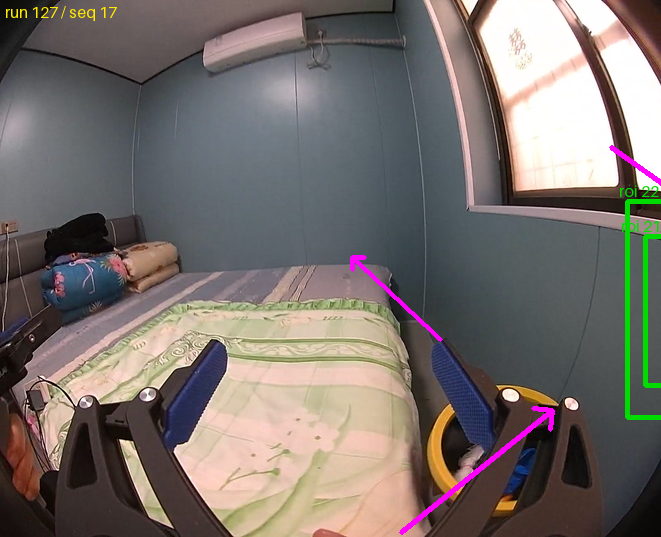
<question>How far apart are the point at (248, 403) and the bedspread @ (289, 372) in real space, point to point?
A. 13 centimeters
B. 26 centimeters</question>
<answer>A.</answer>
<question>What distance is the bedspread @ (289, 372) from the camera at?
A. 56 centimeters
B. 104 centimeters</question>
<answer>A.</answer>
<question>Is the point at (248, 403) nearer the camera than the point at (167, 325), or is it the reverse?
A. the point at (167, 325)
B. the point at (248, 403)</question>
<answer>B.</answer>
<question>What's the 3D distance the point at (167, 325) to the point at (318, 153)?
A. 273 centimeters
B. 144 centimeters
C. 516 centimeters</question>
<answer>B.</answer>
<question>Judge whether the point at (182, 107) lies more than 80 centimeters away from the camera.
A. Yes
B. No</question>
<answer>A.</answer>
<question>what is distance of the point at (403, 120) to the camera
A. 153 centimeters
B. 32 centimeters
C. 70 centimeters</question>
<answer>A.</answer>
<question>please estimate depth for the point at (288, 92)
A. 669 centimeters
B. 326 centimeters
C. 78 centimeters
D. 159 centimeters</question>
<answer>D.</answer>
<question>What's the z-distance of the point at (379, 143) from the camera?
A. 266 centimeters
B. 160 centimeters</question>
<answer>B.</answer>
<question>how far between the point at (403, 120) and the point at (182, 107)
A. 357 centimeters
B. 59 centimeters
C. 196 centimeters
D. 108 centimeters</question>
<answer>C.</answer>
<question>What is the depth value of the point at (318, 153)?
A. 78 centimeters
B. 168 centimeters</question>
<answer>B.</answer>
